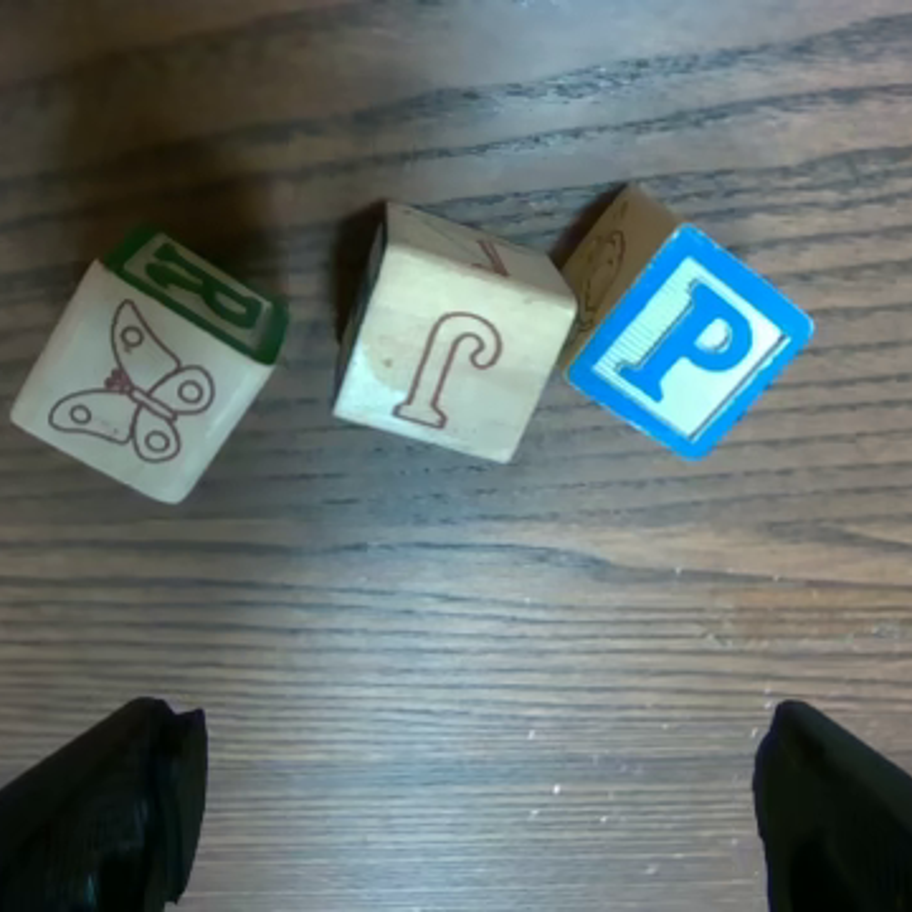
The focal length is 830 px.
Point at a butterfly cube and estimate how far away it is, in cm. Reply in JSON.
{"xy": [148, 368], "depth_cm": 12.2}
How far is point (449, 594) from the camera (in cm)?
18.6
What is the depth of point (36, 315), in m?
0.149
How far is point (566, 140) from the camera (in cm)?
14.1
